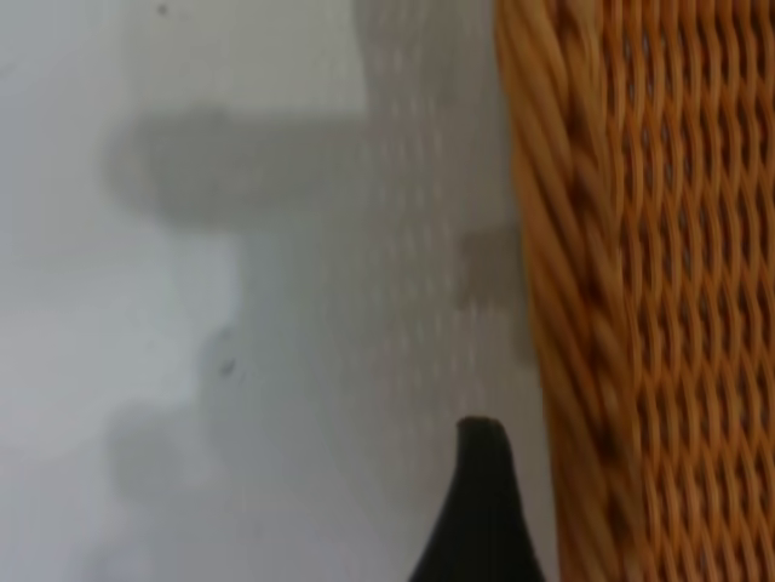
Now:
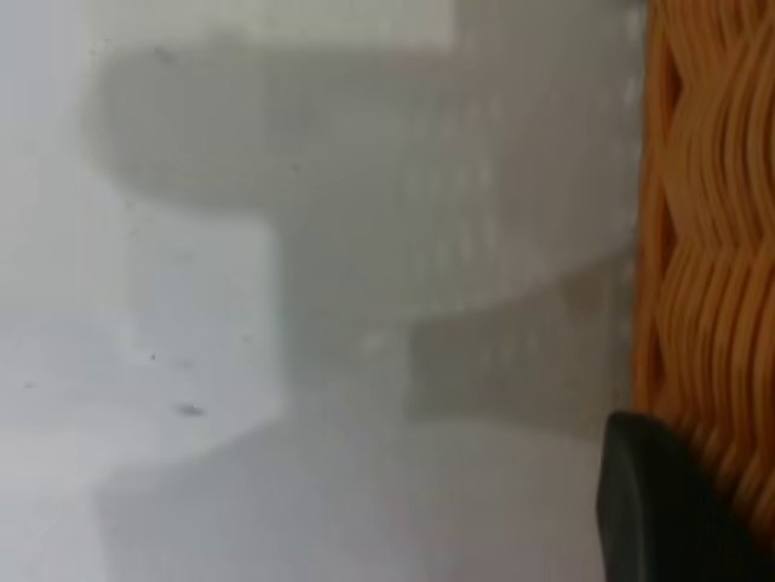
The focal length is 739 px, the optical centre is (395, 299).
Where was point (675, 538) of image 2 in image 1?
on the gripper
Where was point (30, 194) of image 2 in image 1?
[109, 227]
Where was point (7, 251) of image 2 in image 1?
[92, 269]
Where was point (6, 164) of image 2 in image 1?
[91, 206]
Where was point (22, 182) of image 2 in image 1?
[102, 219]
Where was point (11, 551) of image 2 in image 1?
[95, 494]
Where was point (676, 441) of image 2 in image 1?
on the gripper
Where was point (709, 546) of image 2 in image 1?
on the gripper
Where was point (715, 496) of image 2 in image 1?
on the gripper
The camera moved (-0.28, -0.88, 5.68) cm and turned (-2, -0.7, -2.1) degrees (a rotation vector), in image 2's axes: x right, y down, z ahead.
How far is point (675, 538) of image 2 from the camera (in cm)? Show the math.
Same point in image 1: it moves with the camera, so can't triangulate
Depth by eye ≈ 9.0 cm
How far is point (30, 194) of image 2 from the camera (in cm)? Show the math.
Same point in image 1: (109, 227)
Lens distortion: small
With the camera's turn undone = (109, 227) rotated by (2, 0.7, 2.1) degrees = (121, 191)
Parallax in x = 121 - 30 = 91 px
Pixels from centre = 121 - 395 = -274 px
Depth = (focal length × move right - pixels from centre × move ahead) / parallax = (739 × (-0.28) - (-274) × 5.68) / 91 = (-206.92 - (-1556.32)) / 91 = 1349.4 / 91 = 14.8 cm
